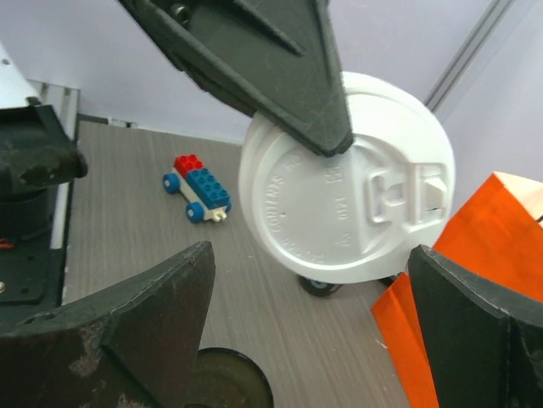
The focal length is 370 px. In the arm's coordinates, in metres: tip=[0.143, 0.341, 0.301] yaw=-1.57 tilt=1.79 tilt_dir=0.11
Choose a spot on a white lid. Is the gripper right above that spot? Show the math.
White lid: pixel (341, 212)
Where the gripper would land: (310, 253)
Offset right in the image ~ 0.003 m
Offset up in the image ~ 0.002 m
Image right, in the arm's axes = (cos(yaw), sin(yaw)) = (cos(-1.57), sin(-1.57)) = (0.001, -1.000)
Image up, in the arm's axes = (-sin(yaw), cos(yaw)) = (1.000, 0.001)
Move = offset right * image right + offset up * image up = 0.003 * (0.001, -1.000) + 0.002 * (1.000, 0.001) = (0.002, -0.003) m
Target = tip + move = (0.143, 0.341) + (0.002, -0.003) = (0.145, 0.338) m
Distance to move = sqrt(0.002**2 + (-0.003)**2) = 0.004 m
Lined up (within 0.02 m)? 0.004 < 0.02, so yes
